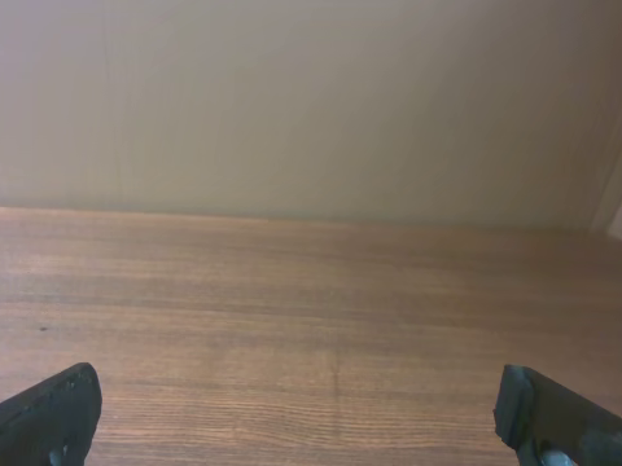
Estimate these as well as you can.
Query: I'd like the distance from the camera to the point at 416,282. Report lengths in cm.
Result: 50
Query: What's the range from the camera to the point at 486,193? Report lengths in cm.
Result: 64
Query: the depth at the point at 104,168? Report lengths in cm.
Result: 60
